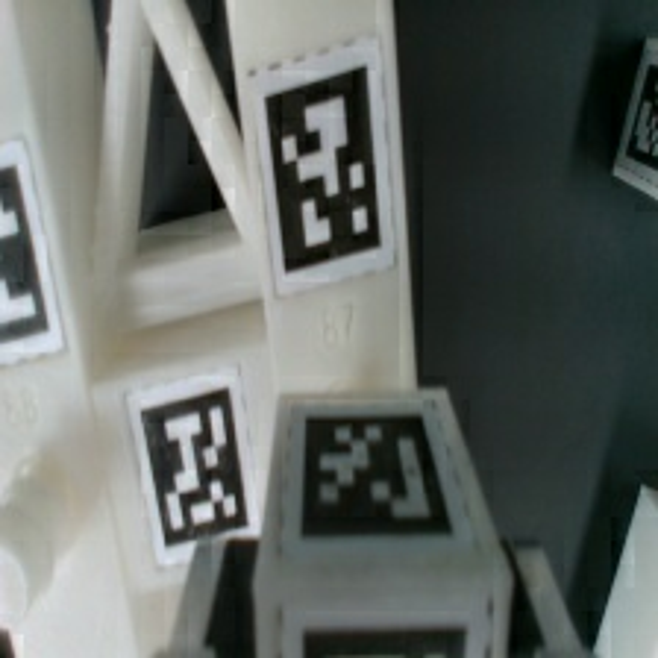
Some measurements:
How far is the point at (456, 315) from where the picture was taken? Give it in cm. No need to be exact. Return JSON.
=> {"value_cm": 20}
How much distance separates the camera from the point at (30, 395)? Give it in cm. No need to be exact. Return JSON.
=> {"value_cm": 10}
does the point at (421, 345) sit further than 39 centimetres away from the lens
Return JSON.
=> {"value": false}
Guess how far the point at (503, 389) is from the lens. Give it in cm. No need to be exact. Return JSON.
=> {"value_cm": 21}
